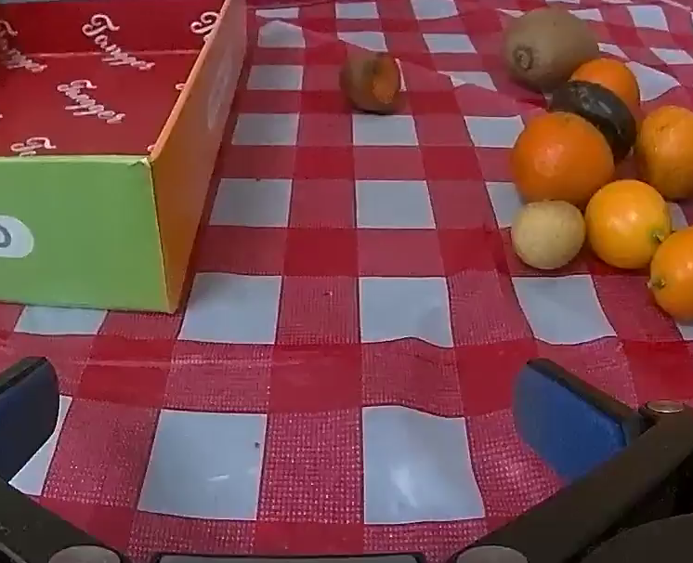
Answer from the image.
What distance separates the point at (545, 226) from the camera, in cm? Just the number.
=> 23.1
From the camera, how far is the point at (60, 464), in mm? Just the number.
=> 171
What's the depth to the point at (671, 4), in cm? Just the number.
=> 51.3
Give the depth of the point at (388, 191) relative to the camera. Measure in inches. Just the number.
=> 11.1
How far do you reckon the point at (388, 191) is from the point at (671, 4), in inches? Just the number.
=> 15.7
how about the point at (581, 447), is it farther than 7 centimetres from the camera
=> yes
